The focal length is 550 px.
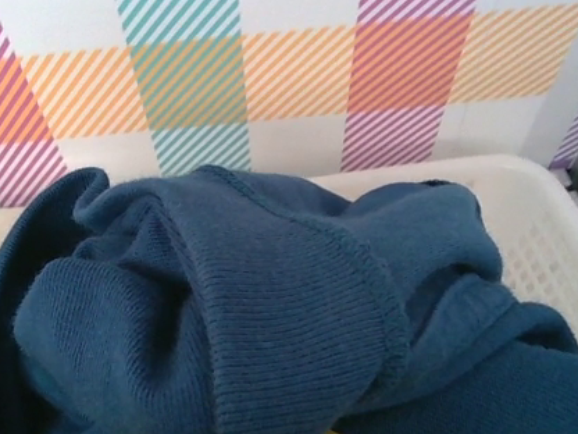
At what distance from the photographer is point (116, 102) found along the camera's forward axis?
45.3 centimetres

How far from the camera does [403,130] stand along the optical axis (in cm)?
52.0

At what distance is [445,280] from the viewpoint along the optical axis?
0.334 feet

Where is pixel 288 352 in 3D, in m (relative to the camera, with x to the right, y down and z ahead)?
(0.000, 0.017, 0.067)

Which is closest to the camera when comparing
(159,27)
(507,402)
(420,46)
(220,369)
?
(220,369)

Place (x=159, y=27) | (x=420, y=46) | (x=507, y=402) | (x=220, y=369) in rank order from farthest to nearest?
(x=420, y=46), (x=159, y=27), (x=507, y=402), (x=220, y=369)

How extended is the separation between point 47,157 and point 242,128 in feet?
0.60

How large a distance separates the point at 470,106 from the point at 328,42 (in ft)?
0.50

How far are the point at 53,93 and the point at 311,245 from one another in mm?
423

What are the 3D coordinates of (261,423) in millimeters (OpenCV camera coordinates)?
(-3, 24, 62)

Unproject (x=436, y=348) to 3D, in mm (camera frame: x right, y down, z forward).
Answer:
(24, 22, 92)

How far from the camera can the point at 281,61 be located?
44.3 centimetres

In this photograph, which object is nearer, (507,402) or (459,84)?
(507,402)

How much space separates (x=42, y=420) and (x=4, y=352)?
0.049 feet

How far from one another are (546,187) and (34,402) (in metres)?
0.40

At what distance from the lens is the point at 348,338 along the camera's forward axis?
73 millimetres

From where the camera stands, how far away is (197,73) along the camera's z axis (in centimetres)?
44.1

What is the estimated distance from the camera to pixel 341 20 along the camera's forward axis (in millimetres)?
421

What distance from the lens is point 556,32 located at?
0.46 meters

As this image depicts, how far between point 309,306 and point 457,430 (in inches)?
1.68

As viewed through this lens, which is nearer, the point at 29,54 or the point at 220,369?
the point at 220,369

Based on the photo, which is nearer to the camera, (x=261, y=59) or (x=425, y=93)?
(x=261, y=59)

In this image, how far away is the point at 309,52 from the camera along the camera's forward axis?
440mm
